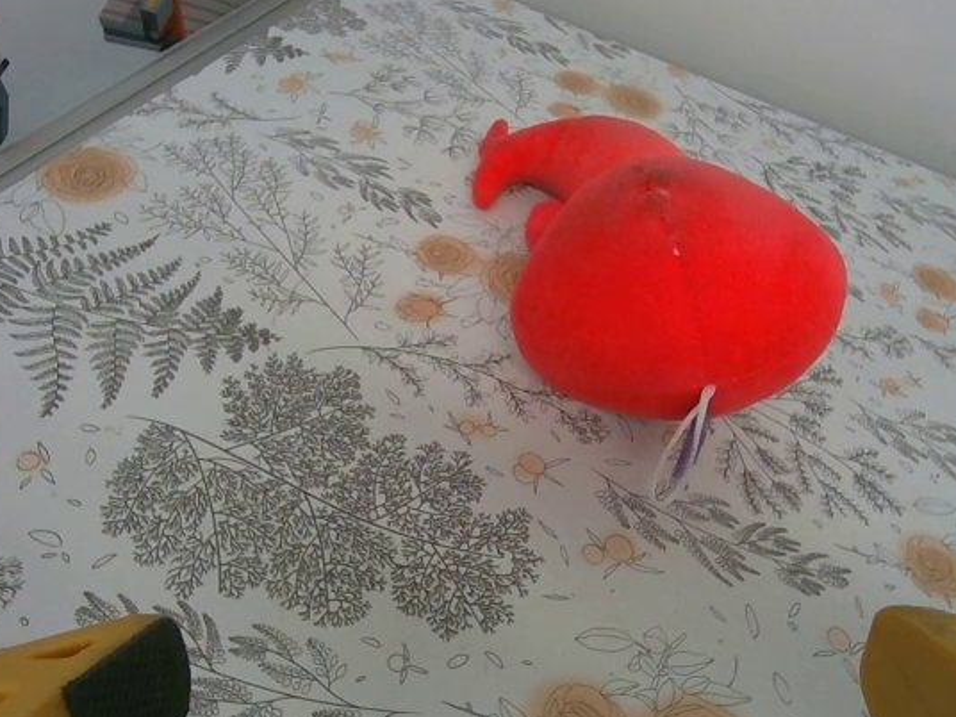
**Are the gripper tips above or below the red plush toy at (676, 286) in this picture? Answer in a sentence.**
In the picture, the gripper tips are below the red plush toy at (676, 286).

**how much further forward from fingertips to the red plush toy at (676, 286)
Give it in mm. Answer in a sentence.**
To be level with the red plush toy at (676, 286), the gripper must still advance 160 millimetres.

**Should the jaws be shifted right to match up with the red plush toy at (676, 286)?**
yep

